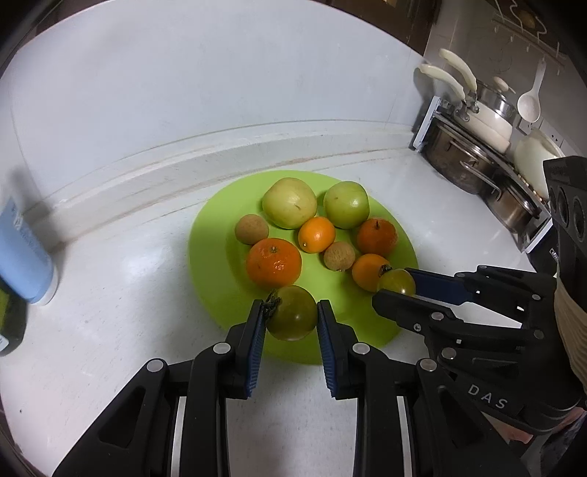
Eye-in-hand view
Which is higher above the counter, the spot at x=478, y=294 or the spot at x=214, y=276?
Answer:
spot at x=478, y=294
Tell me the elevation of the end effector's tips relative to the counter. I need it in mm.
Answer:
46
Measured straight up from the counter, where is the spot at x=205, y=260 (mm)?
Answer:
18
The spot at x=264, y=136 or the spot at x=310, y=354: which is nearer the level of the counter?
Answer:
spot at x=310, y=354
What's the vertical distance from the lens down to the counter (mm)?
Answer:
168
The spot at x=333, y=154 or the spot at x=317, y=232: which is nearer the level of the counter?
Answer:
spot at x=333, y=154
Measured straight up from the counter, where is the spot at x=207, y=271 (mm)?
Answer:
18
